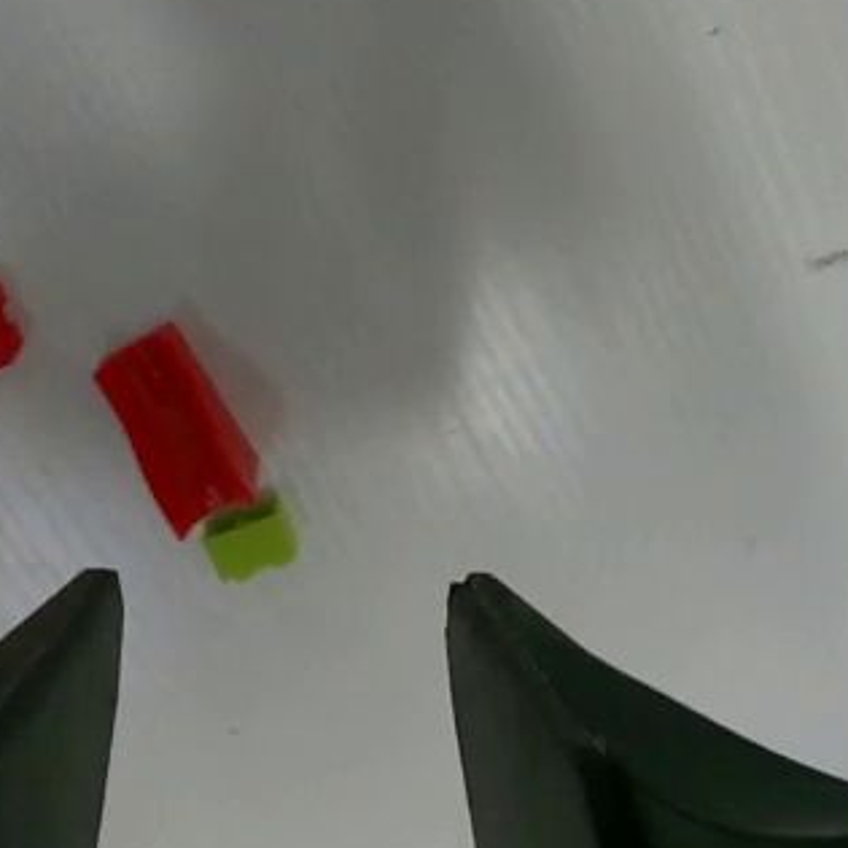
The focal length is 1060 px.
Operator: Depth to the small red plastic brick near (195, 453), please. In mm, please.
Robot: Its depth is about 190 millimetres.
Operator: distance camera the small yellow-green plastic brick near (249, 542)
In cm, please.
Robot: 20.1 centimetres from the camera.
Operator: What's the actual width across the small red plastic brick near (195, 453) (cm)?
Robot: Maybe 1.8 centimetres.
